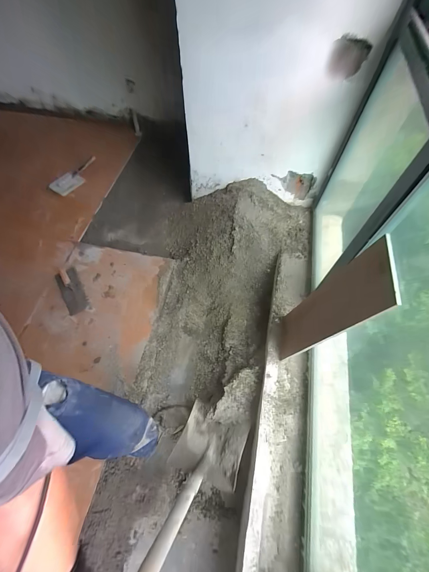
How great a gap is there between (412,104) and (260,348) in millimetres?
1062

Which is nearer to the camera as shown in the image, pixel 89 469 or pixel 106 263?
pixel 89 469

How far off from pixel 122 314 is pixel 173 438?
0.608 metres

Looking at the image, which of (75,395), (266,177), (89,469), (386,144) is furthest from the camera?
(266,177)

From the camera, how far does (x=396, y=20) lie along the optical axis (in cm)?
76.9

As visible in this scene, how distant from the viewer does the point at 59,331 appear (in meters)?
1.216

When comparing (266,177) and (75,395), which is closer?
(75,395)

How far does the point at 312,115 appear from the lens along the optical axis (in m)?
1.159

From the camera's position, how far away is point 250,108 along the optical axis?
1007mm

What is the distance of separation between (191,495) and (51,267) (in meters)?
1.197

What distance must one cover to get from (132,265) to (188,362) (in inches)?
23.51

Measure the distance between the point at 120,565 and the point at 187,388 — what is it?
1.982ft

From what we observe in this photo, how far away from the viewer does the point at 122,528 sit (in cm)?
92.0

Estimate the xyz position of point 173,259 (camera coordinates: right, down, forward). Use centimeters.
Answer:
(-22.6, -14.8, 141.5)

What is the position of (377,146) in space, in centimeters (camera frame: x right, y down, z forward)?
(66.4, -56.7, 103.5)

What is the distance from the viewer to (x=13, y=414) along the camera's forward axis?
0.202 metres

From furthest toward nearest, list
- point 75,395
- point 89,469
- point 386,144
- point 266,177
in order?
1. point 266,177
2. point 386,144
3. point 89,469
4. point 75,395

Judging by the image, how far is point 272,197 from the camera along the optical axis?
1352 mm

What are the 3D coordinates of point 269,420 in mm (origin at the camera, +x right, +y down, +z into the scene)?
(203, 495, 937)

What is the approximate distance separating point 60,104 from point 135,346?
5.831 ft

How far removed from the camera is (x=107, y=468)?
3.187 feet

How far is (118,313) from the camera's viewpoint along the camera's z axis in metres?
1.277

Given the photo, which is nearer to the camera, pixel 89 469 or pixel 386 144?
pixel 89 469
